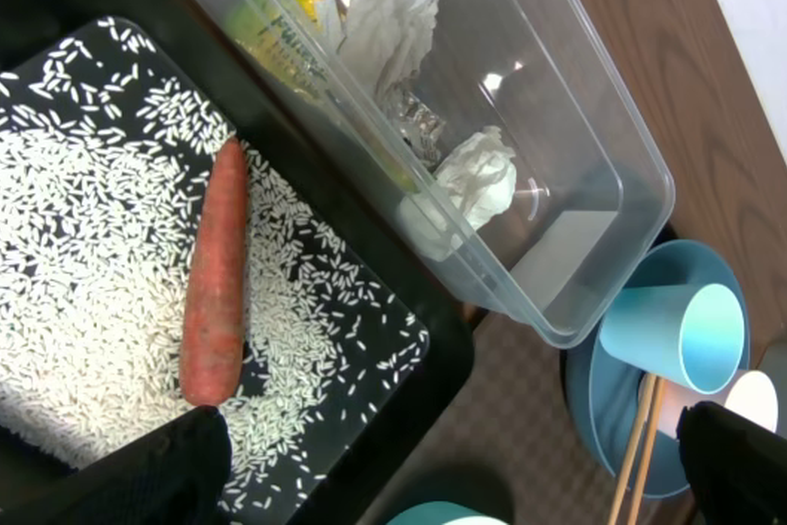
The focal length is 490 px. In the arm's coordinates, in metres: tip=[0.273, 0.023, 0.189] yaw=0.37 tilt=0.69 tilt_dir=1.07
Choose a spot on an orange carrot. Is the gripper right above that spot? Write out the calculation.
Orange carrot: at (211, 348)
Going straight down, the gripper lands at: (256, 309)
Gap right in the image: about -0.025 m
Gap up in the image: about -0.014 m
Image right, in the arm's axes = (cos(yaw), sin(yaw)) = (cos(0.37), sin(0.37)) = (0.932, 0.362)
Image up, in the arm's axes = (-sin(yaw), cos(yaw)) = (-0.362, 0.932)
Move = gap right * image right + gap up * image up = -0.025 * (0.932, 0.362) + (-0.014) * (-0.362, 0.932) = (-0.018, -0.022) m
Goal = tip + move = (0.273, 0.023) + (-0.018, -0.022) = (0.255, 0.001) m
Length of the move = sqrt((-0.018)^2 + (-0.022)^2) = 0.028 m
Lined up (within 0.02 m)? 0.028 >= 0.02, so no
